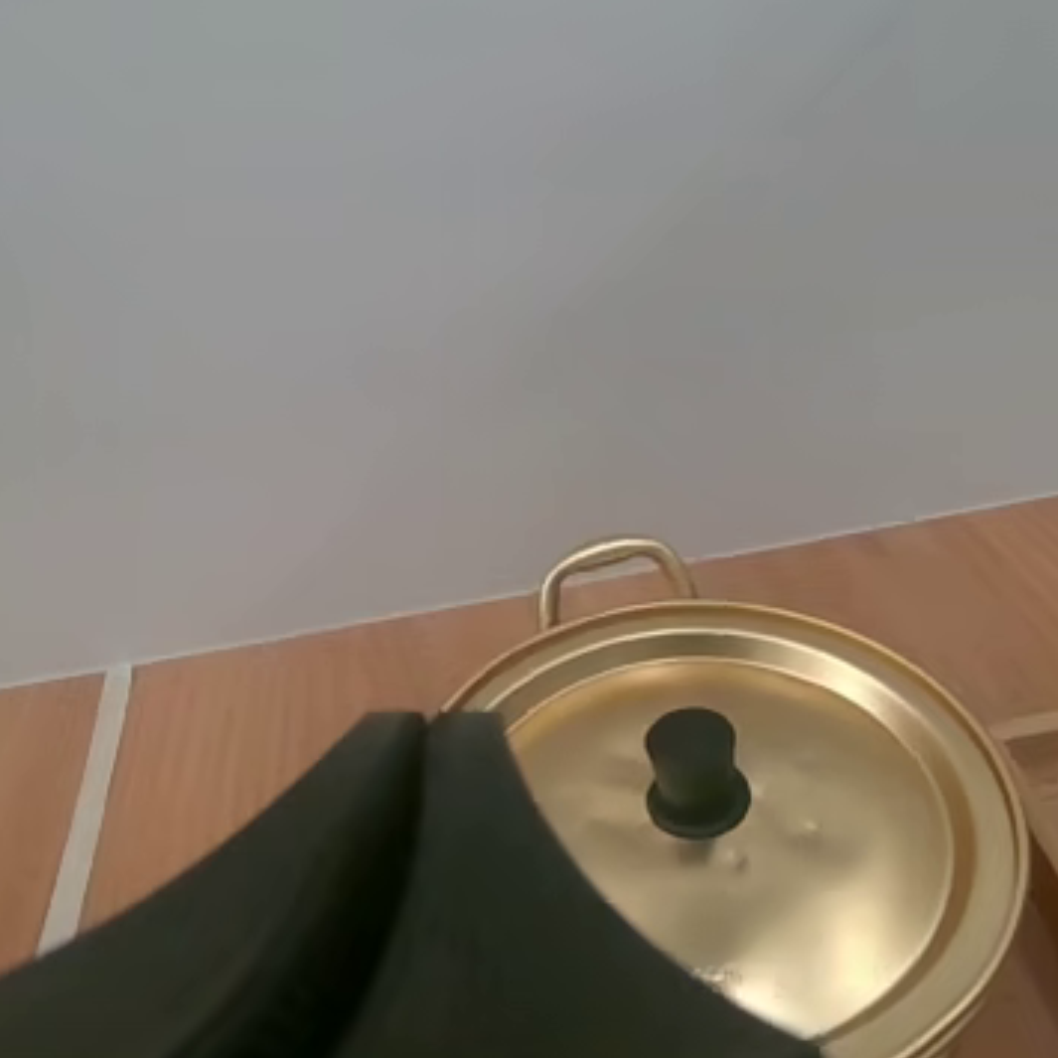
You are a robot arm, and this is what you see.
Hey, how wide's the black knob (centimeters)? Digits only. 2.2
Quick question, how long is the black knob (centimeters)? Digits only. 3.4
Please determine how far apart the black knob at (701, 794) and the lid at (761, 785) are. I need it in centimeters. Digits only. 2.4
